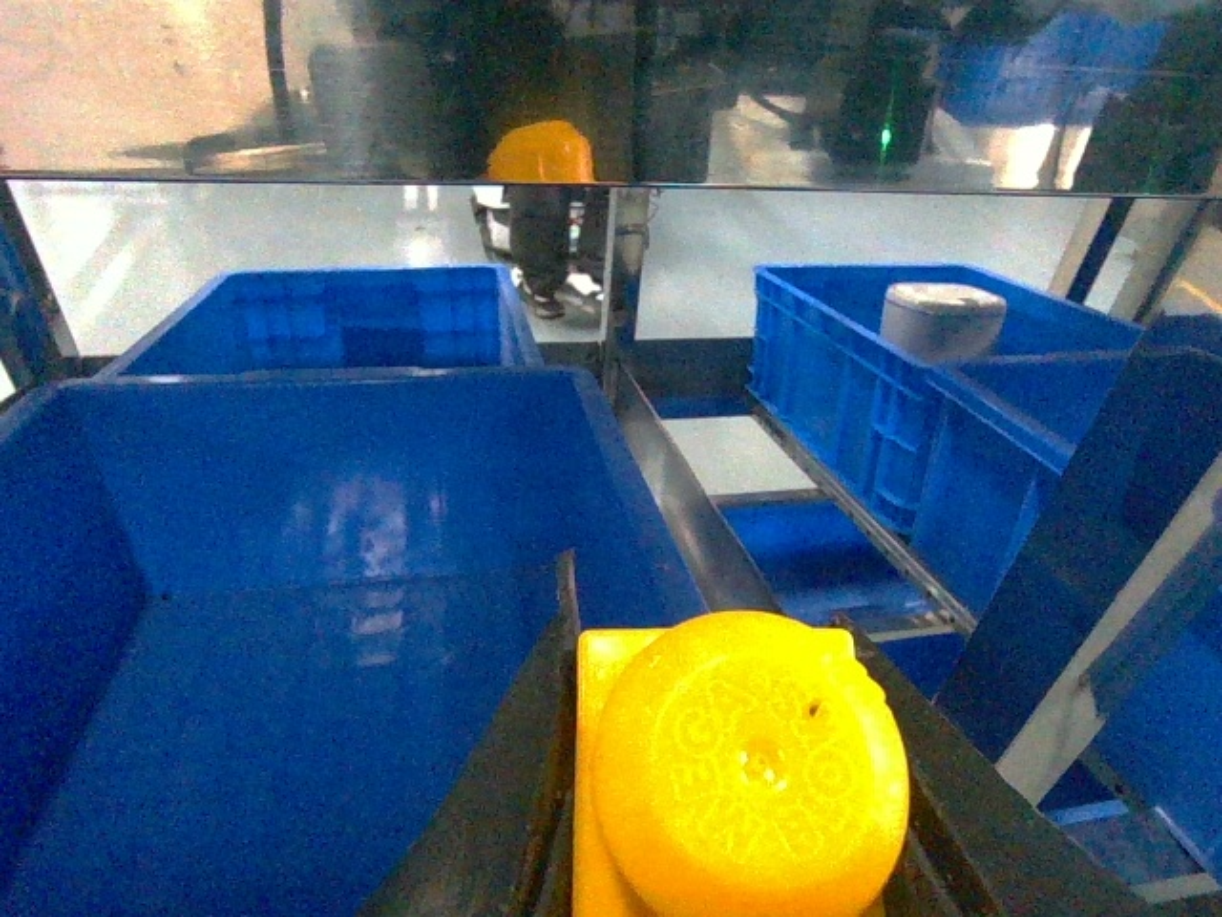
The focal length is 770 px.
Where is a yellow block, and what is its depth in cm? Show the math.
Position in the image: (736, 774)
Edge pixels: (590, 764), (905, 764)
Apparent span = 905 - 590 = 315 px
Real span ≈ 2.8 cm
Distance = focal length × real span / apparent span = 770 × 2.8 / 315 = 6.8 cm
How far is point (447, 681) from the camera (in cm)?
51.3
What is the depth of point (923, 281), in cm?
106.7
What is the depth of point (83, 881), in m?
0.385
